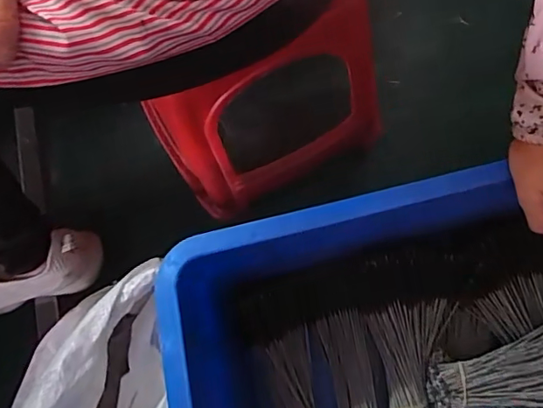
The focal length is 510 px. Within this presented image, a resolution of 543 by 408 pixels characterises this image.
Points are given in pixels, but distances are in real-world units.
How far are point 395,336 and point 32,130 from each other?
64.6cm

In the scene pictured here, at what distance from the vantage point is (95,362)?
1.453 feet

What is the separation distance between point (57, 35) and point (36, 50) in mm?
24

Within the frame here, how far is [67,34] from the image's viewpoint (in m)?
0.35

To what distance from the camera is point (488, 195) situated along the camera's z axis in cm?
45.7

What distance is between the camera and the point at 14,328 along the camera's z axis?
3.824 ft

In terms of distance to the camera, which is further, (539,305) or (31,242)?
(31,242)

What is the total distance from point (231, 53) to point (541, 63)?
0.64 metres

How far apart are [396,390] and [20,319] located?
912 mm

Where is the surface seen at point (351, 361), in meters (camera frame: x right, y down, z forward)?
(0.088, 0.162, 0.565)

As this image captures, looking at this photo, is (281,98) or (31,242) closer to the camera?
(31,242)

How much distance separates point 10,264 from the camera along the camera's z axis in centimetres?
66.2

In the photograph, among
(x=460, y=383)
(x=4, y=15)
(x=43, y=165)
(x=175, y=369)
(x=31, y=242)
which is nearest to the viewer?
(x=4, y=15)

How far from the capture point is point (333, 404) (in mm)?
586

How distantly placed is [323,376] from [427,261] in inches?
6.80

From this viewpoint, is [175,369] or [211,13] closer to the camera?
[211,13]

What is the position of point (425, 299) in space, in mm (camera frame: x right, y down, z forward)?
(162, 96, 535)

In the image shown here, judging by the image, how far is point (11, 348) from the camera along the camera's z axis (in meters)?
1.14

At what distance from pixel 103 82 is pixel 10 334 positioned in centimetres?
56.8

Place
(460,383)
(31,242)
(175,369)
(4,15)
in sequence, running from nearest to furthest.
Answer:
(4,15)
(175,369)
(460,383)
(31,242)

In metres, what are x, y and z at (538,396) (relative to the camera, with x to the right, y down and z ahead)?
(0.271, 0.190, 0.523)

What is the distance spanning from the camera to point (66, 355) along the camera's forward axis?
42.8 cm

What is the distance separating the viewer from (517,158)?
38.1 cm
